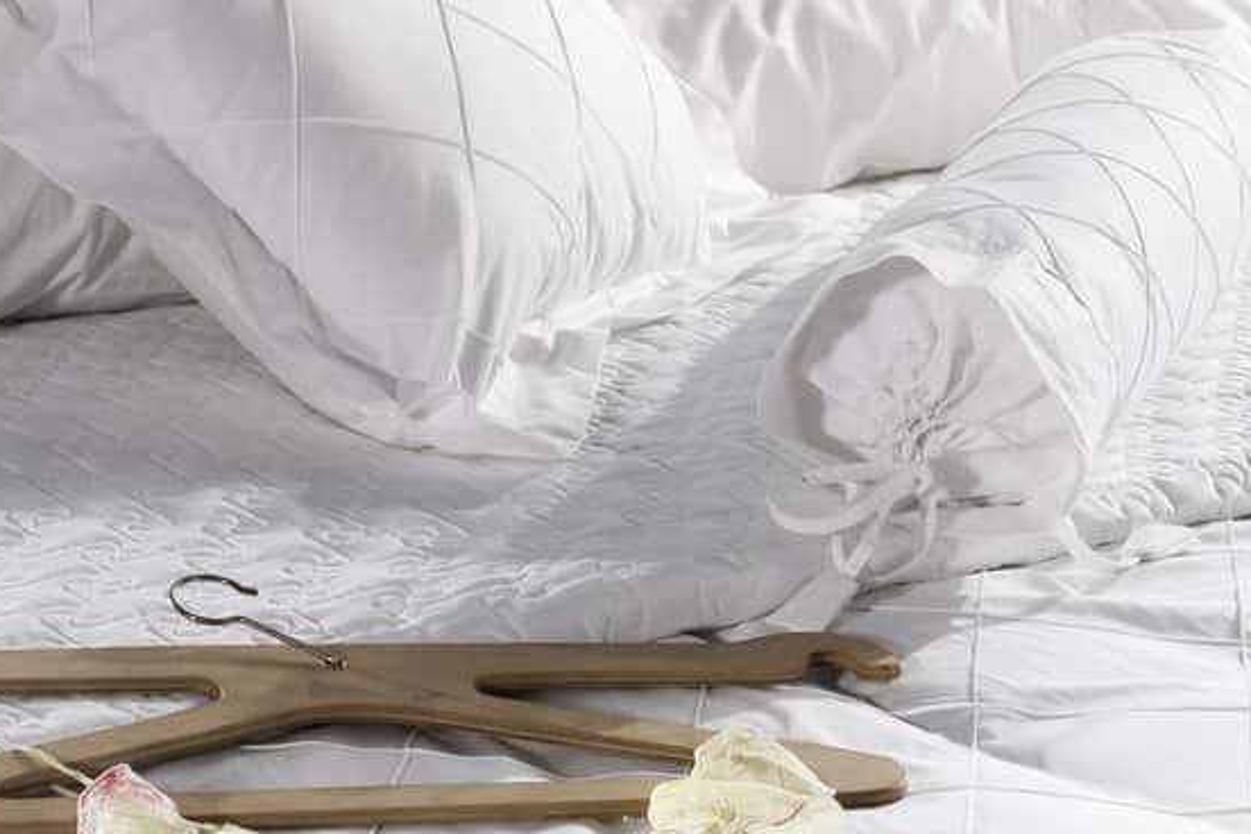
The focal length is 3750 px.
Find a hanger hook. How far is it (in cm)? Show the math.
Location: (239, 617)
Endpoints: (171, 583), (343, 662)
Size in the image = sqrt((343 - 171)^2 + (662 - 583)^2) = 189 px
Actual size ≈ 7.7 cm
Distance from the camera = focal length * actual size / size in the image = 3750 * 7.7 / 189 = 152.8 cm
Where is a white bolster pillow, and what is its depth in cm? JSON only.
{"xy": [1030, 304], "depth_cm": 163.8}
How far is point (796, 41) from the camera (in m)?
2.04
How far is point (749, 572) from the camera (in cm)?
161.2
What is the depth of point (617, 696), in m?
1.55
